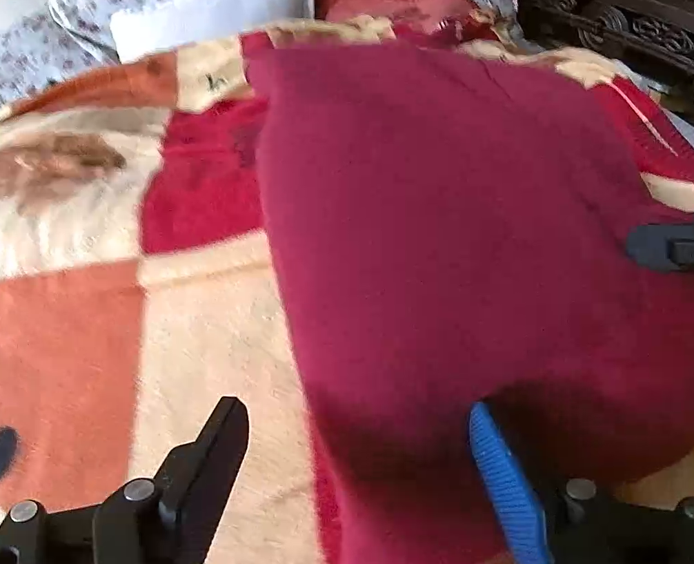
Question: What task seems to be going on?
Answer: The gripper seems to be handling or folding a piece of clothing on a bed.

Question: camera distance: the patterned blanket at (37, 353) less than the dark red fleece garment at (451, 257)? Write 1 for yes and 0 for no.
Answer: 0

Question: How far from the camera would you say the spot at pixel (362, 520) is (millimetres)?
Answer: Roughly 118 mm.

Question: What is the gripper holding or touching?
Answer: Seemingly the dark red fabric, at its right finger

Question: Out of the spot at pixel (418, 212) and the spot at pixel (434, 415), which is closer in?
Answer: The spot at pixel (434, 415), it seems.

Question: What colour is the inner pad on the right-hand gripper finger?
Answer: The pad is blue.

Question: The spot at pixel (328, 94) further away than the spot at pixel (368, 383)? Write 1 for yes and 0 for no.
Answer: 1

